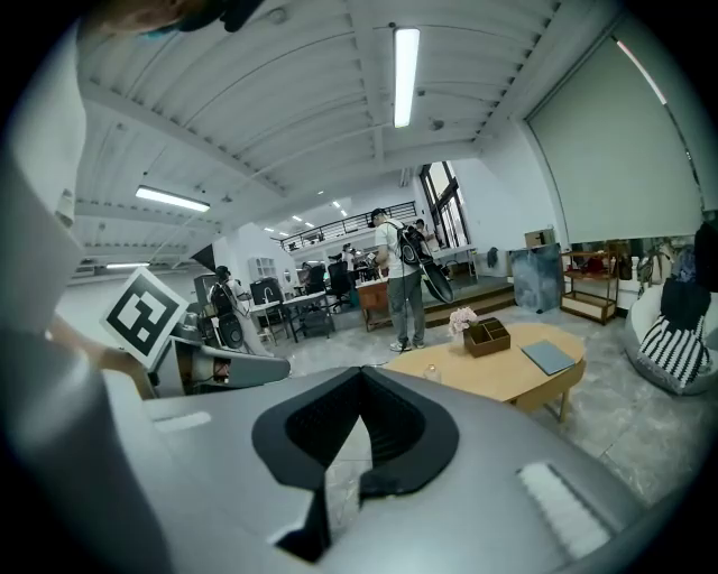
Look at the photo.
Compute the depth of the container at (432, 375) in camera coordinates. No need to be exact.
The camera is 2 ft from the container at (432, 375).
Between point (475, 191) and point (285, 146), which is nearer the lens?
The closer one is point (285, 146).
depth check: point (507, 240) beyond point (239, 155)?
Yes.
